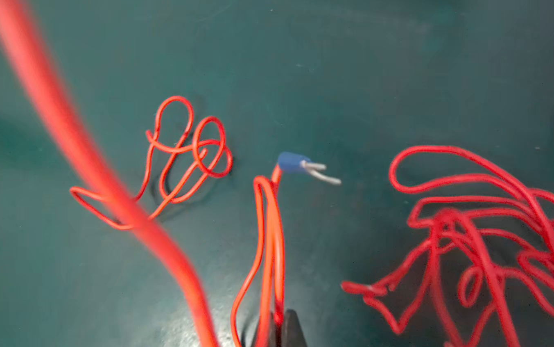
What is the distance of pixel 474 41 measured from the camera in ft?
0.570

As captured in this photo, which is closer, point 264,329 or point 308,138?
point 264,329

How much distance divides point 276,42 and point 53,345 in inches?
10.03

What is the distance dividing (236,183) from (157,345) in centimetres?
10.4

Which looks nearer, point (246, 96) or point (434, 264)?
point (434, 264)

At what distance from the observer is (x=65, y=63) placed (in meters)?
0.278

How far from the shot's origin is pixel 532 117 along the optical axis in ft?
0.499

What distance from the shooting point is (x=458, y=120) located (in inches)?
6.38

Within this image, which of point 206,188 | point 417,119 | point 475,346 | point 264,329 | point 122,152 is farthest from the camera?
point 122,152

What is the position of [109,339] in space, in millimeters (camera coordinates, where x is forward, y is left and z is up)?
(178, 107, -99)

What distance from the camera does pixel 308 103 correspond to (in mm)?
192

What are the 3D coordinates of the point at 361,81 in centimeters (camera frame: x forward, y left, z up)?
(18.6, -5.8, 5.8)

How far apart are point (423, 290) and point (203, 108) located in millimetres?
183

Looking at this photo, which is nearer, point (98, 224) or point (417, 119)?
point (417, 119)

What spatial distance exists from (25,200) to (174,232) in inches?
5.94

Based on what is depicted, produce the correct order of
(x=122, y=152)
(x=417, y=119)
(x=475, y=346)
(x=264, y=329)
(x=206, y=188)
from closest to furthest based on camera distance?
(x=264, y=329) < (x=475, y=346) < (x=417, y=119) < (x=206, y=188) < (x=122, y=152)

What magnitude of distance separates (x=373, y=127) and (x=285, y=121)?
0.058 m

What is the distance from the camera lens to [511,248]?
0.450 feet

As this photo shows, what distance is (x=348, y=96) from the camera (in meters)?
0.185

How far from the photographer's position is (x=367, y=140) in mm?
173

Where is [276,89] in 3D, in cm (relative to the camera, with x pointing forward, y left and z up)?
(20.2, 0.0, 5.8)

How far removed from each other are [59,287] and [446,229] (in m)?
0.256

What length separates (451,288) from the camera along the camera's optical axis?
0.457 ft
